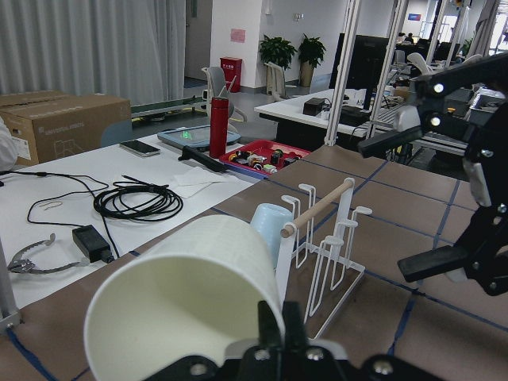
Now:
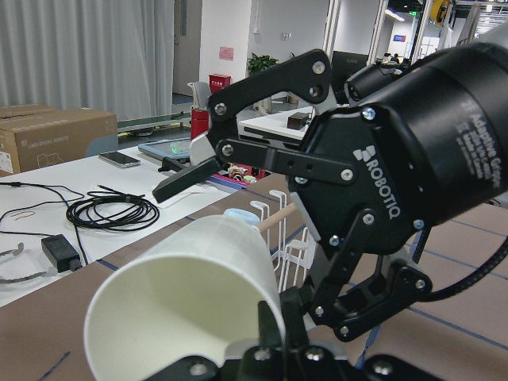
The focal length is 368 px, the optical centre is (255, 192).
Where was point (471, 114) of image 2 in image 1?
out of view
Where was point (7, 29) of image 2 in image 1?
[20, 15]
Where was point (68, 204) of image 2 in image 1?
[94, 194]
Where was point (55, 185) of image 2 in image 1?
[79, 175]
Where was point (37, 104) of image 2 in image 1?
[52, 90]
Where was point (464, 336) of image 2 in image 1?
[493, 329]
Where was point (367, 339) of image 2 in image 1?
[398, 331]
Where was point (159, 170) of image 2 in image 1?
[179, 159]
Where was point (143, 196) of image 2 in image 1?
[166, 186]
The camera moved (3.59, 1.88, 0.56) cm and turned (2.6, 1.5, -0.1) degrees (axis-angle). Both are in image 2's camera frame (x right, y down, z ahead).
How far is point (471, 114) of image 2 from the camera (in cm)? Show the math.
Same point in image 1: out of view, so can't triangulate
Depth ≈ 15.6 cm
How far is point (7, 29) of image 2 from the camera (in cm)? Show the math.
Same point in image 1: (20, 15)
Lens distortion: small
Without the rotation = (20, 15) rotated by (-2.6, -1.5, 0.1) degrees = (12, 32)
Parallax in x = 12 - 7 = 5 px, too small to triangulate
Depth ≈ 298.9 cm
